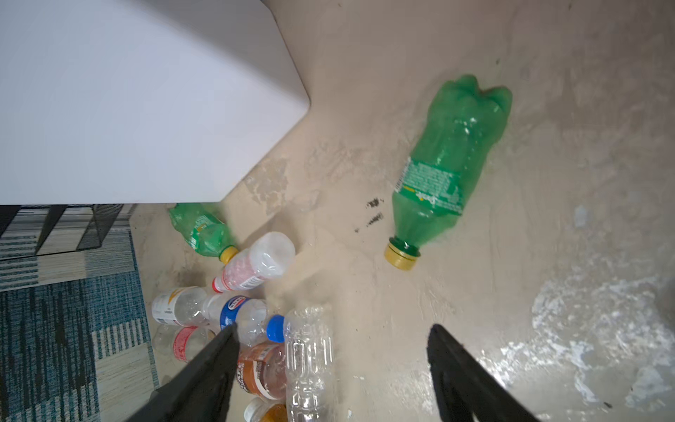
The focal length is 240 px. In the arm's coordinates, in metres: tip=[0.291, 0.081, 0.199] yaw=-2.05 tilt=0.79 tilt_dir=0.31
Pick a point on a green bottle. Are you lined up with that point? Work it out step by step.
Green bottle: pixel (467, 116)
Going straight down, the gripper lands at: (434, 269)
Offset right in the image ≈ 0.039 m
Offset up in the image ≈ 0.122 m
Image right, in the arm's axes = (cos(yaw), sin(yaw)) = (cos(-2.05), sin(-2.05)) = (-0.461, -0.887)
Image up, in the arm's axes = (-sin(yaw), cos(yaw)) = (0.887, -0.461)
Move = offset right × image right + offset up × image up = 0.039 × (-0.461, -0.887) + 0.122 × (0.887, -0.461) = (0.090, -0.091) m
New position = tip + move = (0.291, 0.081) + (0.090, -0.091) = (0.381, -0.010) m
Distance to move = √(0.090² + (-0.091)²) = 0.128 m
Lined up (within 0.02 m)? 0.128 ≥ 0.02, so no
